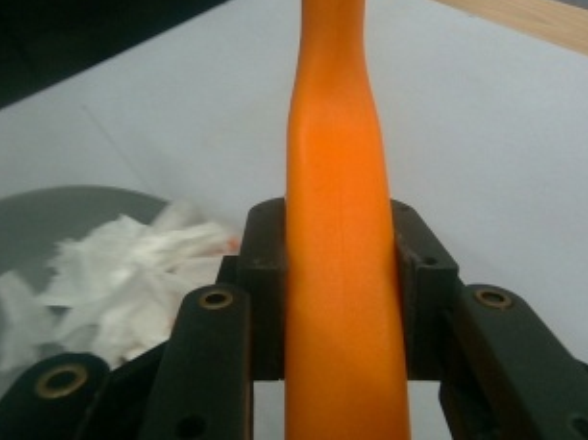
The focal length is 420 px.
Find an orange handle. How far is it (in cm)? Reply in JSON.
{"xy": [346, 396], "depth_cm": 7.2}
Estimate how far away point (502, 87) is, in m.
0.283
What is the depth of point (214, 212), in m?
0.247
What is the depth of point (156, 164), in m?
0.279
